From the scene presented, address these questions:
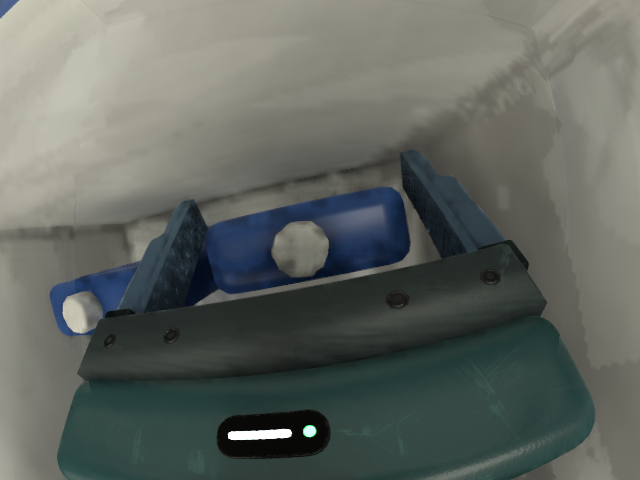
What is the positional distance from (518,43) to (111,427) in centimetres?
14.4

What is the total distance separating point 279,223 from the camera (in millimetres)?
127

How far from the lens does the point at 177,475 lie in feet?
0.125

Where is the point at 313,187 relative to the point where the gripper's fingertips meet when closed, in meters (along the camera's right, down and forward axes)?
(0.005, -0.024, 0.134)

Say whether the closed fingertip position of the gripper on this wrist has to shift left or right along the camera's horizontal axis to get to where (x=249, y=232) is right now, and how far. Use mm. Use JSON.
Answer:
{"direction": "left", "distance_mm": 18}

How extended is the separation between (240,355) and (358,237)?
79 mm

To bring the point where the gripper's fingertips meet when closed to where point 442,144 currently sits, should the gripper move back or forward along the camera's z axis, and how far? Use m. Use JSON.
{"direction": "forward", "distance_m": 0.041}

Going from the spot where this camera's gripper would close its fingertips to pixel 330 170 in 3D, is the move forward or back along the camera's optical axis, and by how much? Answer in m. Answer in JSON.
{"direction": "forward", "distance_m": 0.119}

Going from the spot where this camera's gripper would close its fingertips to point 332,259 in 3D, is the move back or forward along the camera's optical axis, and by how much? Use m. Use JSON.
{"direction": "back", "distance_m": 0.023}

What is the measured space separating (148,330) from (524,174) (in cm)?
14.2

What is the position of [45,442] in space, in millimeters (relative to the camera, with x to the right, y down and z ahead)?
(-201, 148, 131)

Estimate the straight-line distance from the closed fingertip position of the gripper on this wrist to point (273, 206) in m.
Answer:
0.142

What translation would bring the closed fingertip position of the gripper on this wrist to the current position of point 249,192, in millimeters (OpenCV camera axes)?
(-55, -21, 137)

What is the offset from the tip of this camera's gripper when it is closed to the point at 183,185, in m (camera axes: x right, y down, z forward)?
(-0.081, -0.013, 0.044)

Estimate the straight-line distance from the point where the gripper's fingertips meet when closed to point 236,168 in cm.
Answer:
5.7

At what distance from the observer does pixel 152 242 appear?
4.82 inches

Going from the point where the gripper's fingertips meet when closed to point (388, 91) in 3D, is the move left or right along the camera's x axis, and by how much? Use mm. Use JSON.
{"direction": "right", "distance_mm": 36}

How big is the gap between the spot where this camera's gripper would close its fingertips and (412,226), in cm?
16.4

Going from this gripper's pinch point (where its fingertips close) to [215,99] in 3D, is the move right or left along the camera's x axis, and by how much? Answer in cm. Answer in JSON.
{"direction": "left", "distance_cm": 2.1}

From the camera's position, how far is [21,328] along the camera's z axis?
147 millimetres
